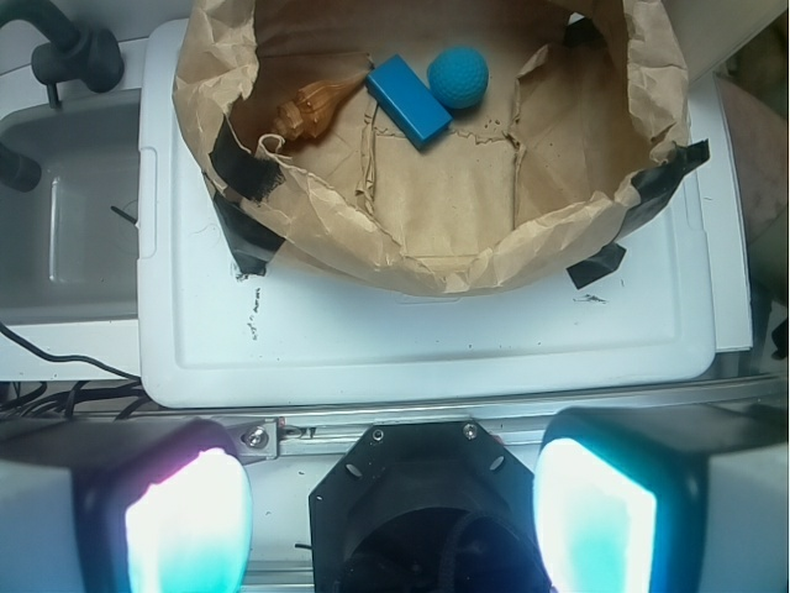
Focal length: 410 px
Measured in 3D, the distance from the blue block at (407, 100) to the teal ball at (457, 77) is 0.036 m.
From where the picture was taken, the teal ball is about 0.257 m away.
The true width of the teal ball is 0.040 m.
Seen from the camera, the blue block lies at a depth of 0.274 m.
